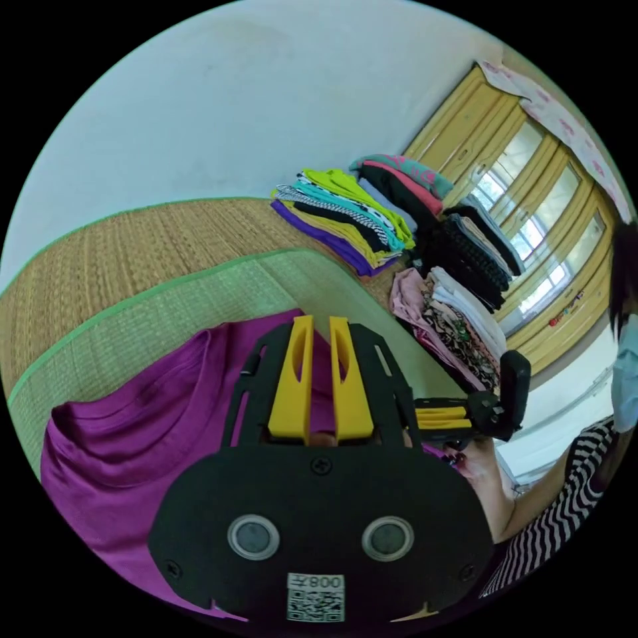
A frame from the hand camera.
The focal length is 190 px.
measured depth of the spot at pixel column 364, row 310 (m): 0.390
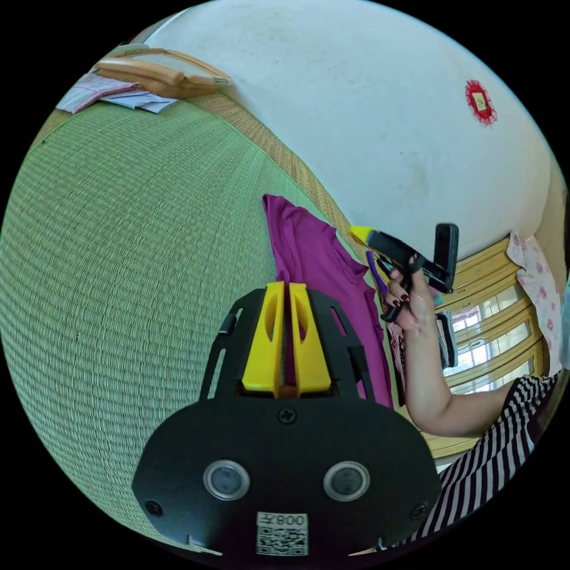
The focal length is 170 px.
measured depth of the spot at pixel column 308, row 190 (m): 0.469
